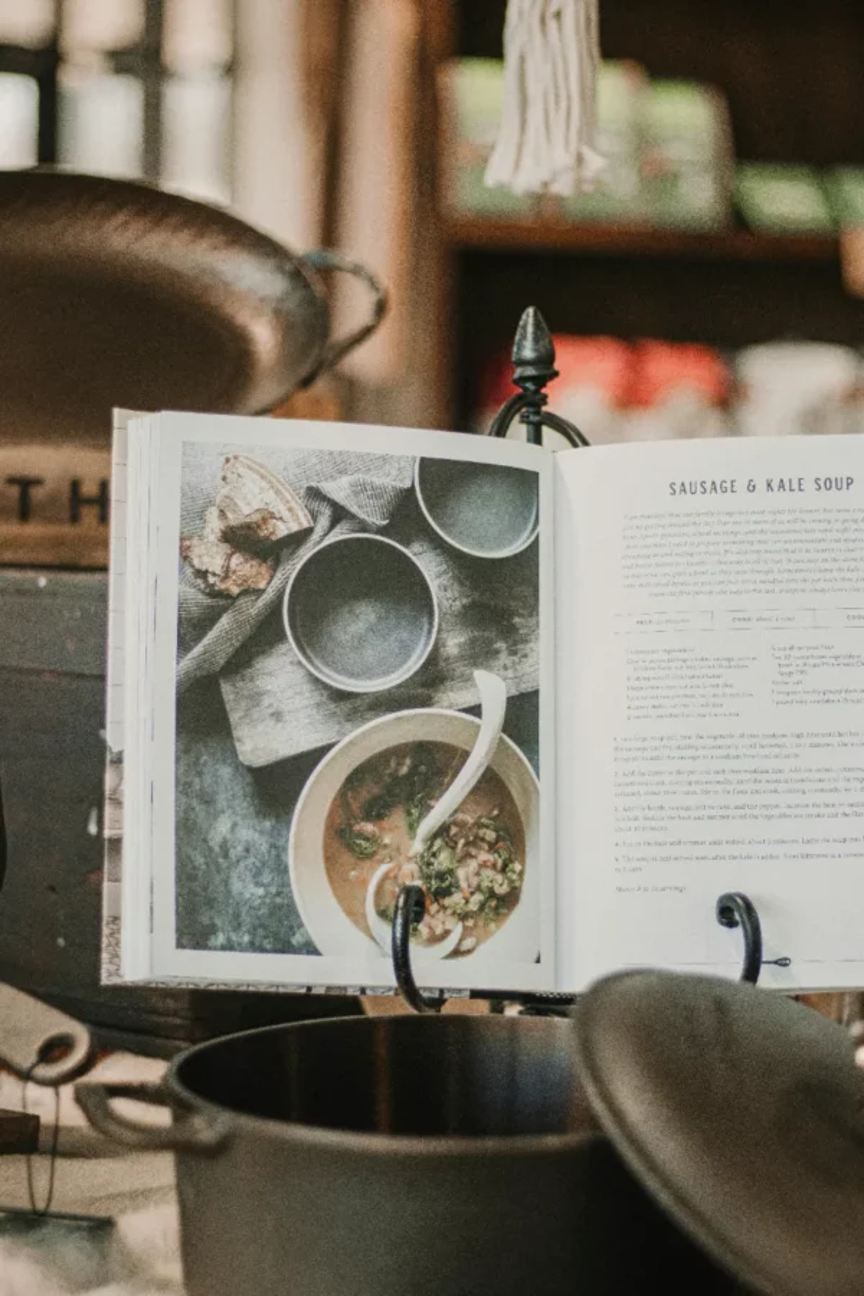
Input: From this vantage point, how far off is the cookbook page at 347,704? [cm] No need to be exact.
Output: 89 centimetres.
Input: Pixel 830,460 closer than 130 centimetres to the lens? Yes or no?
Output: Yes.
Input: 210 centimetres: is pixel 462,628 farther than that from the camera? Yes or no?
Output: No.
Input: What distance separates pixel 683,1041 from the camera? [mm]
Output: 708 millimetres.
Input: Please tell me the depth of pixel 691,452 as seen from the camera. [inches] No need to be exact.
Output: 36 inches.
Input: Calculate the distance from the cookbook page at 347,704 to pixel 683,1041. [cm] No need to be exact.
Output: 24 centimetres.
